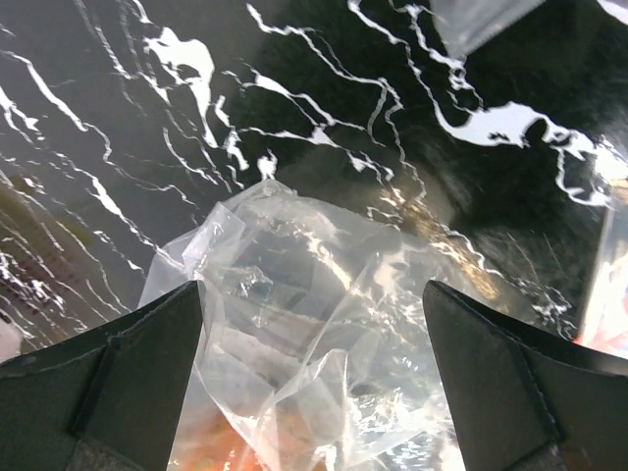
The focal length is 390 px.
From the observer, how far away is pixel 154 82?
0.635ft

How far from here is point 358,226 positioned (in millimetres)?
181

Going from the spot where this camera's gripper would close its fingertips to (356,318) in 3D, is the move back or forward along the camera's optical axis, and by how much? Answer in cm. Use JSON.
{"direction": "forward", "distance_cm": 5.1}

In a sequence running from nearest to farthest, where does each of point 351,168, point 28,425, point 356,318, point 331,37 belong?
point 28,425
point 331,37
point 351,168
point 356,318

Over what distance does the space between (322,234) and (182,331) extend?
85mm

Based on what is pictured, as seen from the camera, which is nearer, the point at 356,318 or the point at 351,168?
the point at 351,168

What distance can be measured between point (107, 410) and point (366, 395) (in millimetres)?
151

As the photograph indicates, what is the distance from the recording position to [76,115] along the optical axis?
231 millimetres

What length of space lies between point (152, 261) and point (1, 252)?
0.728 feet

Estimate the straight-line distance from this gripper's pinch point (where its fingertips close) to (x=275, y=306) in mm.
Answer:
62

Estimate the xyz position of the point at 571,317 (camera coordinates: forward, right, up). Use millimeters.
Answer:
(158, 106, -32)

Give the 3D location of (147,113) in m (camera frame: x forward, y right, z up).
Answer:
(0.205, -0.092, 0.068)

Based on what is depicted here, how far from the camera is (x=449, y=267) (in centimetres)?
17.2

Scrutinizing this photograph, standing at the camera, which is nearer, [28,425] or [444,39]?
[28,425]

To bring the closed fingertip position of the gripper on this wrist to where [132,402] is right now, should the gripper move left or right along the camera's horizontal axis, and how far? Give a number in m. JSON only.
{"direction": "left", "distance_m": 0.043}

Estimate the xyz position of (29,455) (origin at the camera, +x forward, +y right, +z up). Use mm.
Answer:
(63, -48, -36)

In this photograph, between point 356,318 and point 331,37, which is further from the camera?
point 356,318

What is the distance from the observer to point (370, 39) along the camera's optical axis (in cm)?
14.1

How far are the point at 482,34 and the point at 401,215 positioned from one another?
0.074 m

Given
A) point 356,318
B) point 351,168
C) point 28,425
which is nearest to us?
point 28,425

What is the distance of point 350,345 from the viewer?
203 mm

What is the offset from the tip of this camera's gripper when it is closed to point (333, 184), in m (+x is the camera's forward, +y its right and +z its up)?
(0.028, 0.009, 0.045)

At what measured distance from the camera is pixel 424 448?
0.697ft

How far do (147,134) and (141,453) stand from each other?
0.170 metres

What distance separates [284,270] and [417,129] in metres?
0.096

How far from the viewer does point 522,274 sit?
159mm

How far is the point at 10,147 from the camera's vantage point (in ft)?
0.913
